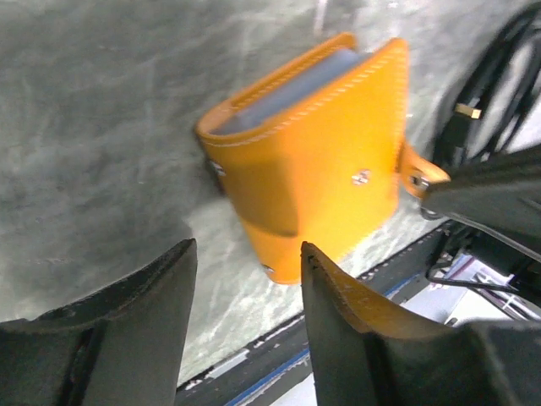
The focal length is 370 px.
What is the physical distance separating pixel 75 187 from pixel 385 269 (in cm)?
30.1

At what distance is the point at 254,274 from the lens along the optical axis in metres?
0.202

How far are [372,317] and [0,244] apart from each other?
103 millimetres

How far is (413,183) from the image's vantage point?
0.532ft

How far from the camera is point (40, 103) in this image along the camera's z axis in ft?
0.297

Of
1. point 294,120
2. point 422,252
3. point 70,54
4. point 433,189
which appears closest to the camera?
point 70,54

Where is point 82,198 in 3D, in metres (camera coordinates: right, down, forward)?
(-0.058, -0.001, 0.112)

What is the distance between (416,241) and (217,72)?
12.47 inches

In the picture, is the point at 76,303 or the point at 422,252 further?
the point at 422,252

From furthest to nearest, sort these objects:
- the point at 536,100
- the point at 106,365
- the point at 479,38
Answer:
the point at 536,100 → the point at 479,38 → the point at 106,365

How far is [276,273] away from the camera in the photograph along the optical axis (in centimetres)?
17.8

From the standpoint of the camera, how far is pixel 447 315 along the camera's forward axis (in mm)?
852

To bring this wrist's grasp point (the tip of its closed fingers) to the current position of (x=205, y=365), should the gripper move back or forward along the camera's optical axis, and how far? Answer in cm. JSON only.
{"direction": "forward", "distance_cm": 7.5}

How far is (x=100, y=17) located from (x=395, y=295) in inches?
15.72

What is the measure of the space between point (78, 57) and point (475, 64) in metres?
0.240

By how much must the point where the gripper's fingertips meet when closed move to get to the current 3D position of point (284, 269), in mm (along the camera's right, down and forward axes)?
(16, 13, 24)

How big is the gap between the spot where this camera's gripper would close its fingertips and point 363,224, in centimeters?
6.4

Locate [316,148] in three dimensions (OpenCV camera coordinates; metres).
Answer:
(0.016, -0.019, 0.128)

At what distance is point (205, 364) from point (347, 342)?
0.581 feet

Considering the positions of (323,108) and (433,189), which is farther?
(433,189)

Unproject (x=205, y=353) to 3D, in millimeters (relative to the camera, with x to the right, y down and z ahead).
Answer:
(-38, 90, 215)

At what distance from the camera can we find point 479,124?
23.7cm

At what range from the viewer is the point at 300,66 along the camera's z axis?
13.7 cm

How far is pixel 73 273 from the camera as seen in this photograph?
125 millimetres

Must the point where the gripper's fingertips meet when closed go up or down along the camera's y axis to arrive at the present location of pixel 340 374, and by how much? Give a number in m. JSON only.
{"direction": "down", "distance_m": 0.018}

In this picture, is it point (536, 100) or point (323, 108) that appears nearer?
point (323, 108)

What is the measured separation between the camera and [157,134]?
0.117 m
